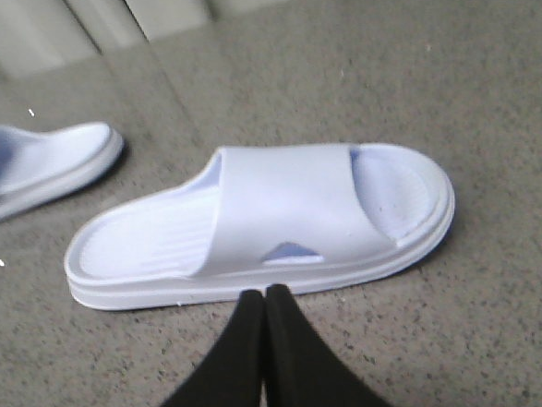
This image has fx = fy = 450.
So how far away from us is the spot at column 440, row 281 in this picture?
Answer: I'd estimate 23.3 centimeters.
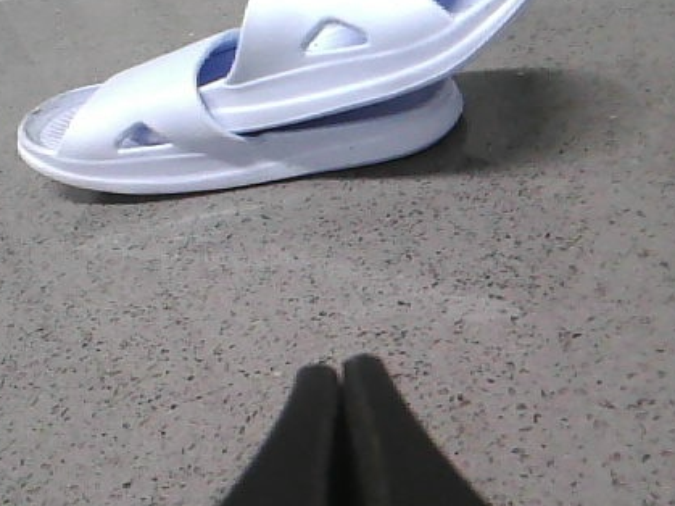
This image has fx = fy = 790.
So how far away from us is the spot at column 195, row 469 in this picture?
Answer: I'd estimate 26.9 centimeters.
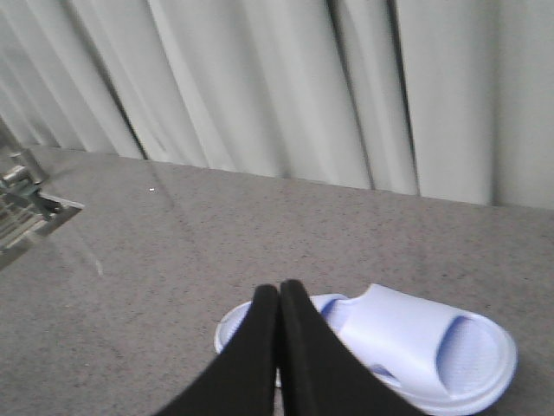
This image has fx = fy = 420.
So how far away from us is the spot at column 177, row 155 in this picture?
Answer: I'd estimate 92.8 centimeters.
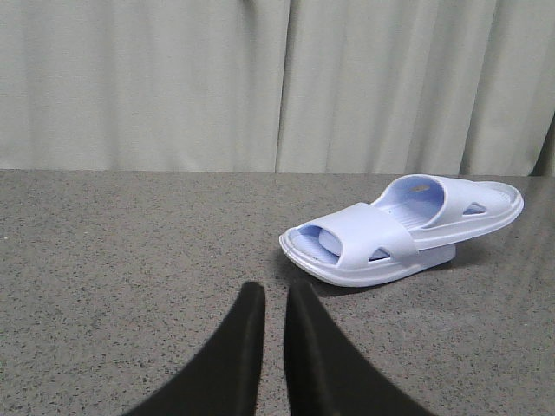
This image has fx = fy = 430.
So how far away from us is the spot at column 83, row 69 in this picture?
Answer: I'd estimate 56.7 centimeters.
